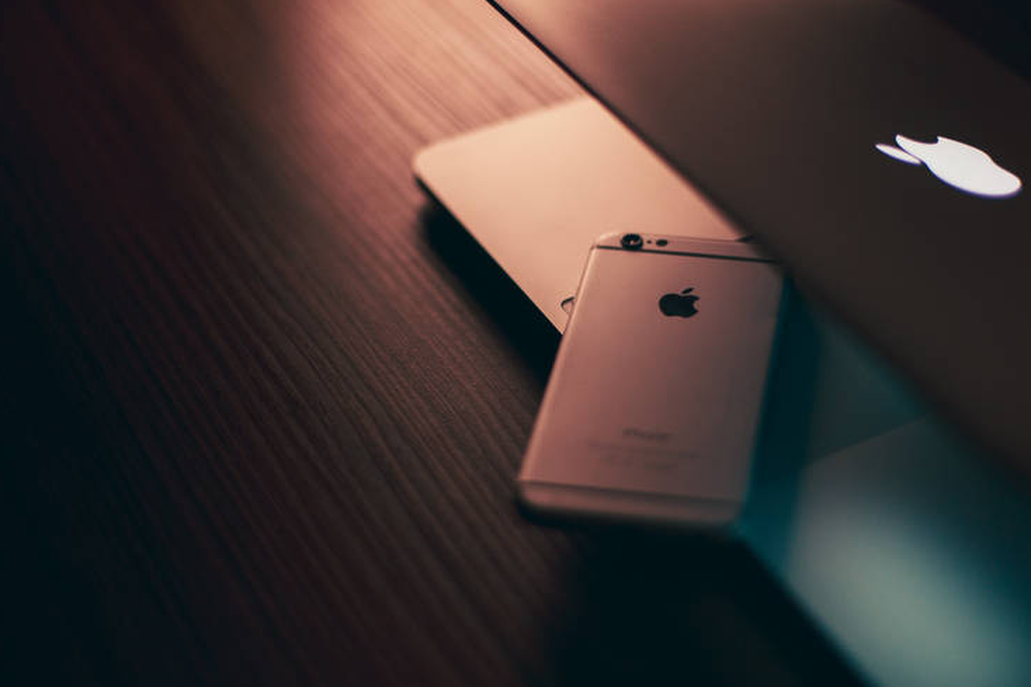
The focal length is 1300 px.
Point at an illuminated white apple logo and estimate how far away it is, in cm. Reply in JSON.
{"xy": [955, 165], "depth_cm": 40.6}
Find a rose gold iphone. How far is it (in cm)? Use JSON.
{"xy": [658, 384], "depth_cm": 43.7}
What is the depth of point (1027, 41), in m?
0.59
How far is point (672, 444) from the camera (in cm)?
41.4
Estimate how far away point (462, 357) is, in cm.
49.1
